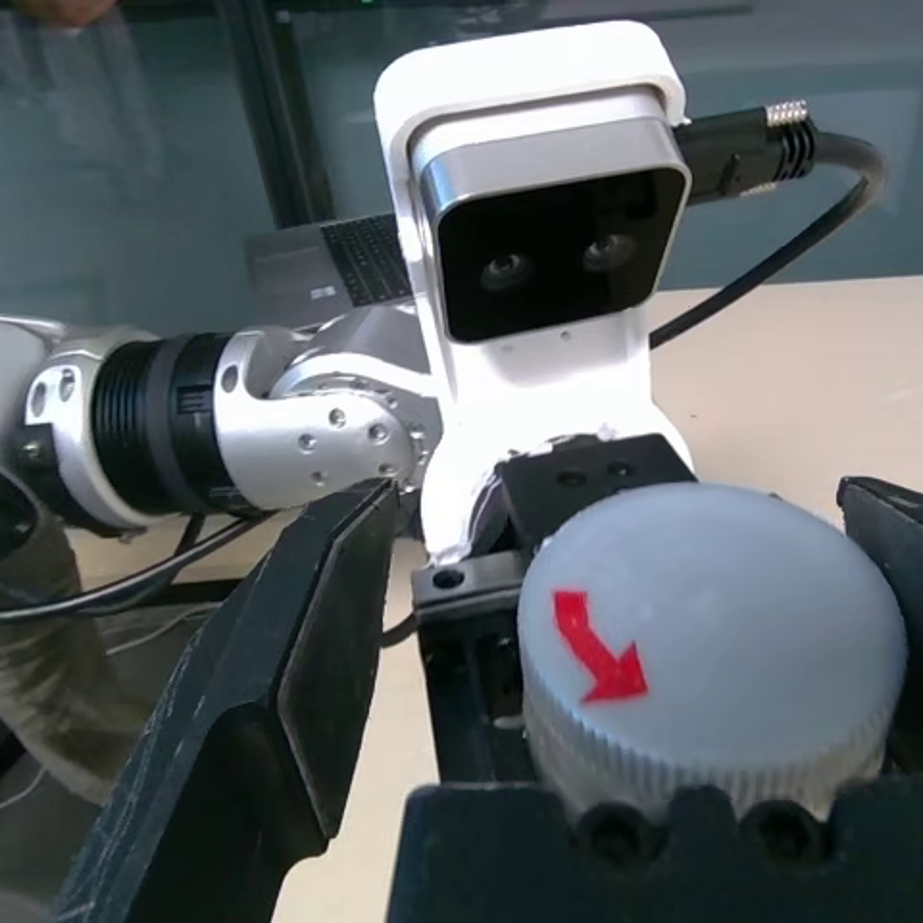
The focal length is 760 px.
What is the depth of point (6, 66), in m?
1.06
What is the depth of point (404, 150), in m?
0.14
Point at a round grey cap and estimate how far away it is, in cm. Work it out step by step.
Position in the image: (710, 633)
Endpoints: (522, 650), (904, 646)
Apparent span = sqrt((904 - 522)^2 + (650 - 646)^2) = 382 px
Real span: about 4.7 cm
Distance from the camera = focal length * real span / apparent span = 760 * 4.7 / 382 = 9.4 cm
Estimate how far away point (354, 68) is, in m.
1.05
